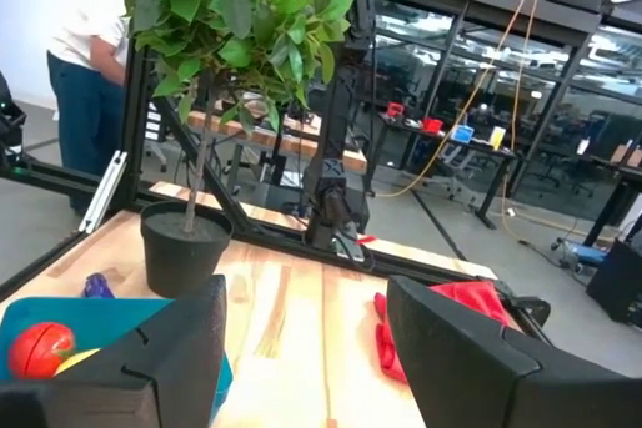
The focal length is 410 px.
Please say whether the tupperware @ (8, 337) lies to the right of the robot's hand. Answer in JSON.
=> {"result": false}
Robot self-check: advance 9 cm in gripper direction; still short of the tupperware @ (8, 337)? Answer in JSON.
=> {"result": true}
